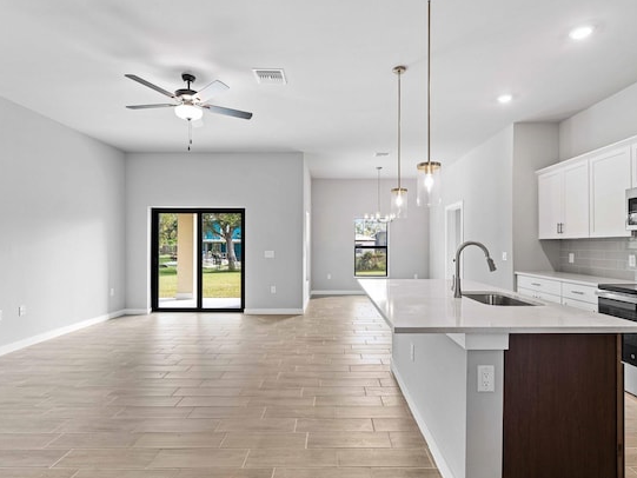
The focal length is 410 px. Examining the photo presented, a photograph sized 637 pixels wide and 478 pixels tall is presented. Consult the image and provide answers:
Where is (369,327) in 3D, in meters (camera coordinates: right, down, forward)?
(0.76, 1.33, 6.12)

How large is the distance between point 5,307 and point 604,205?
654 cm

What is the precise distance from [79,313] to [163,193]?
2438mm

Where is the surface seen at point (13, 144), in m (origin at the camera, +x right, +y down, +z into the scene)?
(-3.54, -1.10, 4.92)

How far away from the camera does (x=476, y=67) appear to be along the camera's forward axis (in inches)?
148

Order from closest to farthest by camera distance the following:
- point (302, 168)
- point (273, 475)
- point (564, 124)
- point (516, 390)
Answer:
point (516, 390), point (273, 475), point (564, 124), point (302, 168)

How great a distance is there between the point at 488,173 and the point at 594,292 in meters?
3.12

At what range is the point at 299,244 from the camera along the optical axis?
7.39 metres

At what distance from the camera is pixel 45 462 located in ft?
7.99

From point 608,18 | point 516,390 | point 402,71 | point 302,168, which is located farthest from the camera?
point 302,168

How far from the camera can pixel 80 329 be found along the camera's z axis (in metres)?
6.13

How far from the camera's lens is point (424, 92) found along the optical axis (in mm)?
4458

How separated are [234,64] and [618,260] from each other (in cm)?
431

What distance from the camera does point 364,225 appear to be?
34.2 feet

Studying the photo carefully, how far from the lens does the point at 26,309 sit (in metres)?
5.12

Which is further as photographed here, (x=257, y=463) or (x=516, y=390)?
(x=257, y=463)

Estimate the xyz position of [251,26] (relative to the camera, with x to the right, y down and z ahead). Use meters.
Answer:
(-0.50, -1.59, 3.11)

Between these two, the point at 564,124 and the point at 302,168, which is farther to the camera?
the point at 302,168

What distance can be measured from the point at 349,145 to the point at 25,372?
5.23 meters

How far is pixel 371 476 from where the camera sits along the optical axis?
2.21 metres

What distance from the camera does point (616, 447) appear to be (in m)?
1.89

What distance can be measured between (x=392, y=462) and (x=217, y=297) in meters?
5.78
